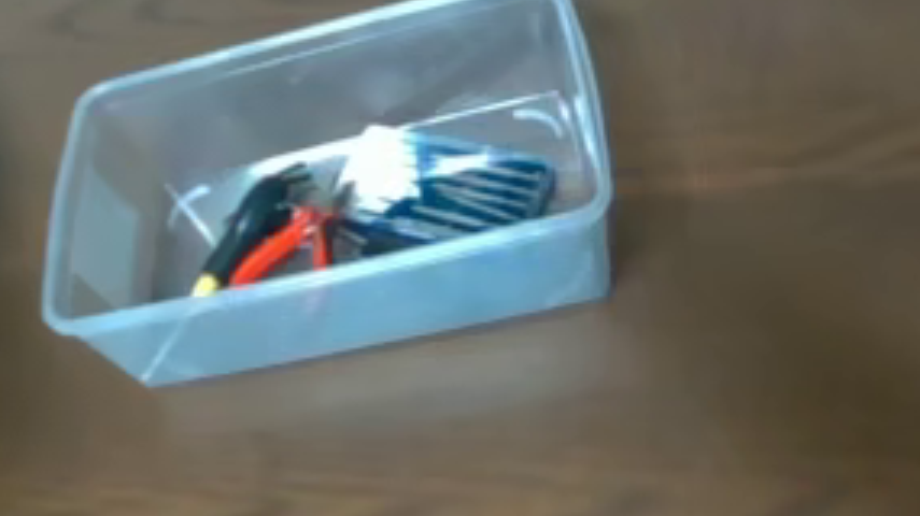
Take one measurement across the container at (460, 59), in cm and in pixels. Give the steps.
True size ~ 19.7 cm
Edges: (285, 38), (350, 347)
Size in pixels = sqrt((350 - 285)**2 + (347 - 38)**2) = 316 px
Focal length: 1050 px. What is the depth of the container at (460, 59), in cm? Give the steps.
Depth = focal length * true size / size in pixels = 1050 * 19.7 / 316 = 65.5 cm
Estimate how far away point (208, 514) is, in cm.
59.1
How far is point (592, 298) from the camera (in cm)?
58.9
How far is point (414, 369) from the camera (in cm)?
60.3
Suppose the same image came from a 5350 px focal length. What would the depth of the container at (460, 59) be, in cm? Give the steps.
Depth = focal length * true size / size in pixels = 5350 * 19.7 / 316 = 333.5 cm
